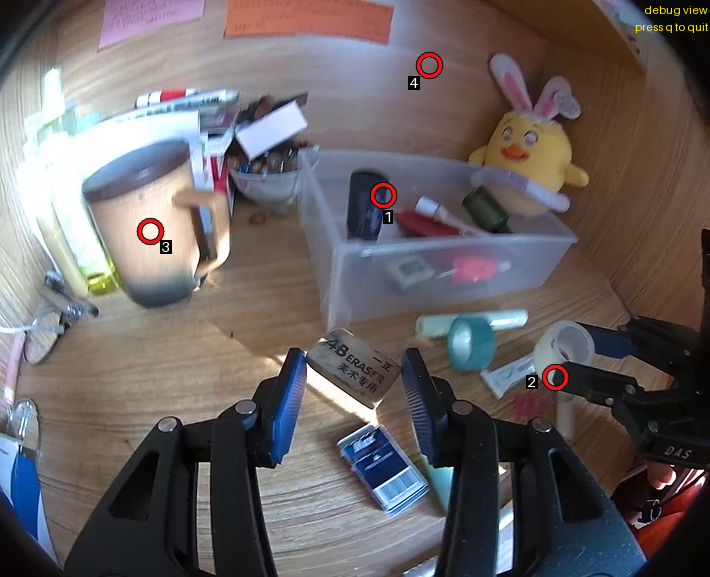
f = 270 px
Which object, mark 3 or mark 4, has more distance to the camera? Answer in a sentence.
Between mark 3 and mark 4, the object deeper in the scene is mark 4.
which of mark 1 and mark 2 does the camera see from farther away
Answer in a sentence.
In this photo, of mark 1 and mark 2, the more distant one is mark 1.
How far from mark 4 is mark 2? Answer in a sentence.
In the real scene, mark 2 and mark 4 are separated by 41.2 centimetres, point to point.
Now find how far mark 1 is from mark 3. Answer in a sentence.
The 3D distance between mark 3 and mark 1 comes to 16.0 centimetres.
